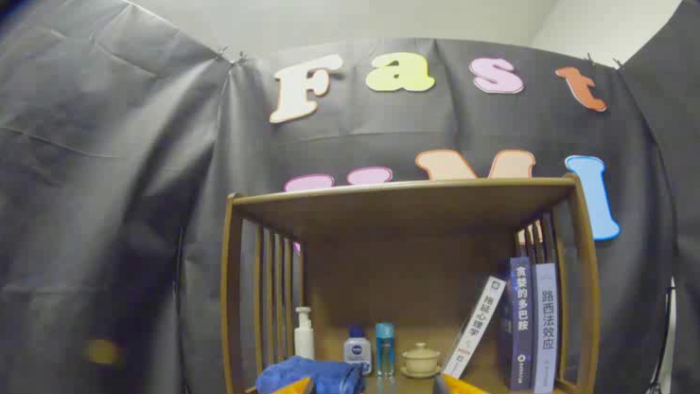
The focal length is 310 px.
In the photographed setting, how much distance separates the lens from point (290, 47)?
1.26 meters

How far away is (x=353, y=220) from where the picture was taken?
595 millimetres

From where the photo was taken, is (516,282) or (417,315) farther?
(417,315)

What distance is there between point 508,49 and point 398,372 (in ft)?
4.65

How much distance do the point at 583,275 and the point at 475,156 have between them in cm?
59.4

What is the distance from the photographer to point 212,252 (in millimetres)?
798

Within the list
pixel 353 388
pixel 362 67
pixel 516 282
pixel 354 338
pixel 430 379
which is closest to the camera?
pixel 353 388

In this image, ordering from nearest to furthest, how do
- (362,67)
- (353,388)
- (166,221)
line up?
1. (353,388)
2. (166,221)
3. (362,67)

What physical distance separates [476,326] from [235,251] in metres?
0.45

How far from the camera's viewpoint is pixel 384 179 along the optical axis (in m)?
0.89

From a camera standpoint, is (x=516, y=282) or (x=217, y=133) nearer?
(x=516, y=282)

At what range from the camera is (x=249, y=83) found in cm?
115.6

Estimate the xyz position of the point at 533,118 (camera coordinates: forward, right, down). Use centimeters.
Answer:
(90.8, 60.9, -34.5)

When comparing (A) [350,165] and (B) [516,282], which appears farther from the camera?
(A) [350,165]

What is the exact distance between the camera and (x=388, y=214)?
22.12 inches

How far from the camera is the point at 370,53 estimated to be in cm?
114.2

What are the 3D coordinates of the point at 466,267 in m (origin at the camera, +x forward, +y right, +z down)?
(0.686, 0.280, 0.186)

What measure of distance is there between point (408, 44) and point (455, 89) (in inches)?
13.76

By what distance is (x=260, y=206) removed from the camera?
0.52 metres

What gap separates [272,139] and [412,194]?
70.0cm

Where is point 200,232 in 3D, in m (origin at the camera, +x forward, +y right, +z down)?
(0.820, -0.433, 0.096)

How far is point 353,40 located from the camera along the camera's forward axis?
120.3 centimetres

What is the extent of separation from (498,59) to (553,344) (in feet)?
3.90
